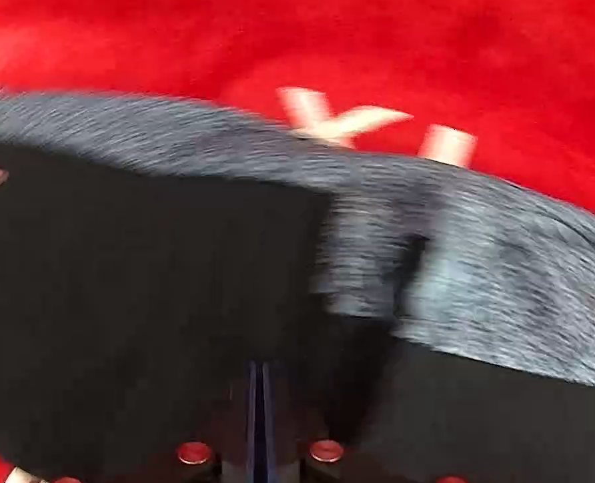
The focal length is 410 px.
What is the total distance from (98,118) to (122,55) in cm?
7.8

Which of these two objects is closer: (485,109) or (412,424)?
(412,424)

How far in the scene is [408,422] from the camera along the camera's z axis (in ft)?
0.410

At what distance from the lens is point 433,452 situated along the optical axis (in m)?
0.120

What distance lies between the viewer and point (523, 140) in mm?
203

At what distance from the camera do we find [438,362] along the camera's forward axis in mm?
138

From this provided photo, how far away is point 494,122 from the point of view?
0.680ft

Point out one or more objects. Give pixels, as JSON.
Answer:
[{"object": "pants", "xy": [105, 306]}]

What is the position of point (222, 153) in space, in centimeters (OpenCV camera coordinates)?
(-3.5, -4.2, 18.5)

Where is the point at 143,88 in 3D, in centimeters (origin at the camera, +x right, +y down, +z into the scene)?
(-9.7, -10.0, 23.4)

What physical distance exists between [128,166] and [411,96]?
16.0 cm

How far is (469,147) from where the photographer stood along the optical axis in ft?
0.670

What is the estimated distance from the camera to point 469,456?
0.387ft

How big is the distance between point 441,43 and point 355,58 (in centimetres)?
5.2

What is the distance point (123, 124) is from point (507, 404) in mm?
220

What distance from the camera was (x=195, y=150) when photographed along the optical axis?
18.6 centimetres
